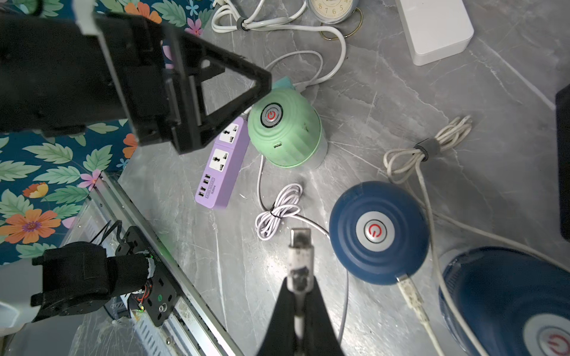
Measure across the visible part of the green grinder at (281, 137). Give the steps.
True size ≈ 7.6 cm
Opposite edges: (262, 154), (314, 109)
Size in pixels = √((314 − 262)² + (154 − 109)²) = 69 px
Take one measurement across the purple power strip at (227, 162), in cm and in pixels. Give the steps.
True size ≈ 5.9 cm
Opposite edges: (209, 156), (240, 167)
Size in pixels = √((240 − 209)² + (167 − 156)²) = 33 px
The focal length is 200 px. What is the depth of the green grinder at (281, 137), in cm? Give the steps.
Depth = focal length × true size ÷ size in pixels = 200 × 7.6 ÷ 69 = 22.0 cm
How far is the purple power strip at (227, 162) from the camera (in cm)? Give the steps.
Depth = focal length × true size ÷ size in pixels = 200 × 5.9 ÷ 33 = 35.8 cm
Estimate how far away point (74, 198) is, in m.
0.53
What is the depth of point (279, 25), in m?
0.40
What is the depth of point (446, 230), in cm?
23.7
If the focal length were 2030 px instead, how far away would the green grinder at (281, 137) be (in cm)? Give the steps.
Depth = focal length × true size ÷ size in pixels = 2030 × 7.6 ÷ 69 = 223.6 cm
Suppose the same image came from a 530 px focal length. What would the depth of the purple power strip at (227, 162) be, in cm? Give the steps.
Depth = focal length × true size ÷ size in pixels = 530 × 5.9 ÷ 33 = 94.8 cm
